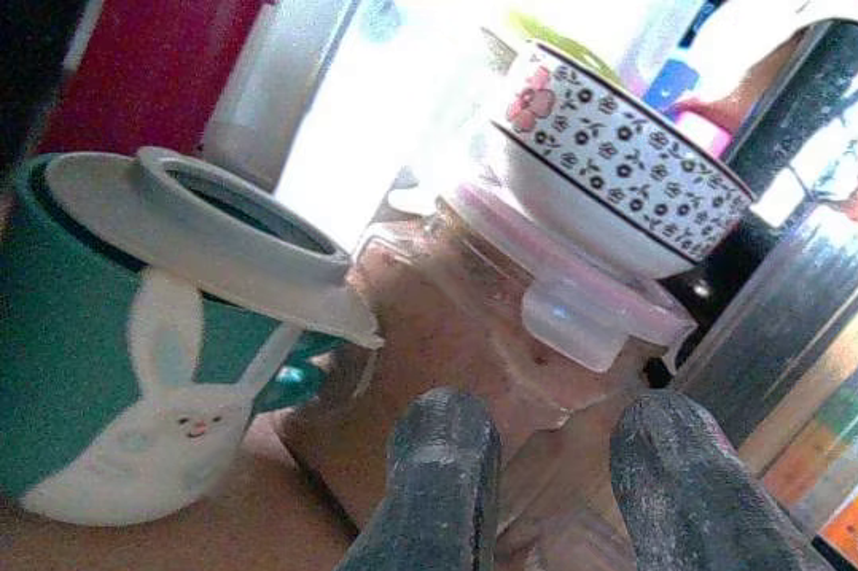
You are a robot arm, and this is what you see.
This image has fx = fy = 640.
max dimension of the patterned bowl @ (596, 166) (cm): 9.2
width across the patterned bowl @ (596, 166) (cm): 4.7
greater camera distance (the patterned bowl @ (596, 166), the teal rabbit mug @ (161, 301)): patterned bowl
